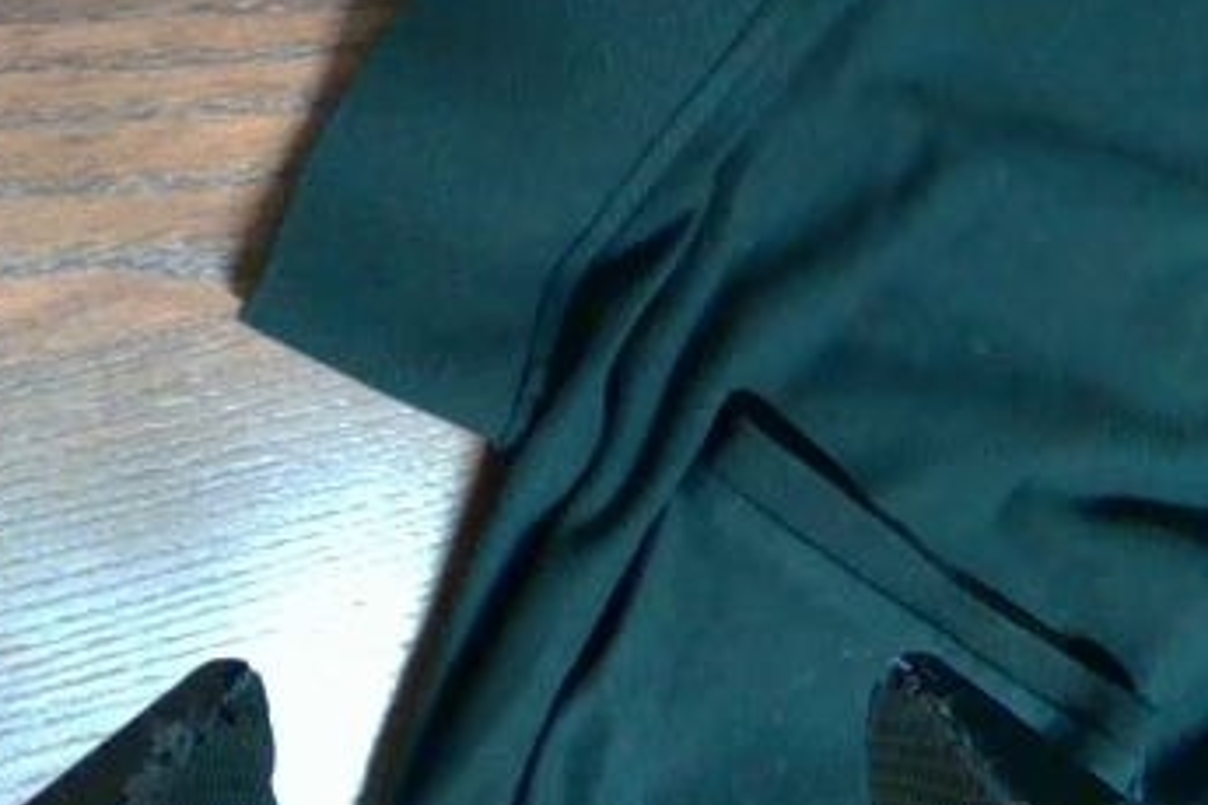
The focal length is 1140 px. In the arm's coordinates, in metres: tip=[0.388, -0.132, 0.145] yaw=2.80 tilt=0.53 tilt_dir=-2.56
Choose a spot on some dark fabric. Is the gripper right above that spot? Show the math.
Dark fabric: pixel (996, 183)
Going straight down, the gripper lands at: (324, 445)
Gap right in the picture ≈ 0.165 m
Gap up in the picture ≈ 0.060 m
Picture right, in the arm's axes = (cos(yaw), sin(yaw)) = (cos(2.80), sin(2.80)) = (-0.942, 0.335)
Picture up, in the arm's axes = (-sin(yaw), cos(yaw)) = (-0.335, -0.942)
Move = gap right · picture right + gap up · picture up = 0.165 · (-0.942, 0.335) + 0.060 · (-0.335, -0.942) = (-0.176, -0.001) m
Goal = tip + move = (0.388, -0.132) + (-0.176, -0.001) = (0.212, -0.133) m
Length of the move = √((-0.176)² + (-0.001)²) = 0.176 m
Lined up (within 0.02 m)? 0.176 ≥ 0.02, so no
